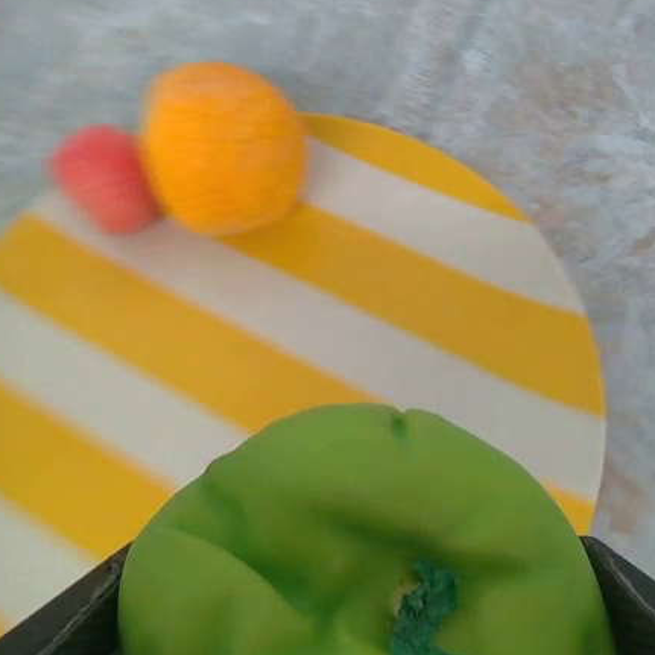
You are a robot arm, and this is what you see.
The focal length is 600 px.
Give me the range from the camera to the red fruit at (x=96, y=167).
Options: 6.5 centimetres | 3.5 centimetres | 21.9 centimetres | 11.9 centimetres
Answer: 21.9 centimetres
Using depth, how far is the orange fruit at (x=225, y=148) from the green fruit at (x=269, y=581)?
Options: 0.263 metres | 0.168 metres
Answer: 0.168 metres
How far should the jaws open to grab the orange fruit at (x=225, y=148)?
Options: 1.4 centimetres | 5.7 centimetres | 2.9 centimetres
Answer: 5.7 centimetres
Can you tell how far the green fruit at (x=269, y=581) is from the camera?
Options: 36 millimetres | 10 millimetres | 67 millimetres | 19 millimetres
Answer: 67 millimetres
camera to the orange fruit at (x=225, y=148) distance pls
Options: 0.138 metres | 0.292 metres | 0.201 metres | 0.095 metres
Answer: 0.201 metres
